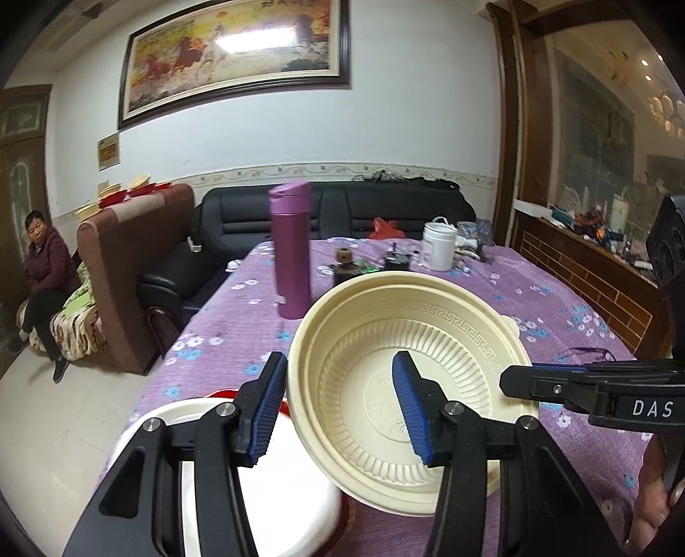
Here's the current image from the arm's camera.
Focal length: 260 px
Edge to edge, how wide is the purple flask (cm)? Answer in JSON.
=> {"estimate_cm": 5.5}
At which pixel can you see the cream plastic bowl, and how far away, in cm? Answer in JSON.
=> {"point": [428, 343], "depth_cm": 17.5}
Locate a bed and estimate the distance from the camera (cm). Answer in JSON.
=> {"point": null, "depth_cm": null}
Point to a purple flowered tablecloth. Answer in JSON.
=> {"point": [240, 317]}
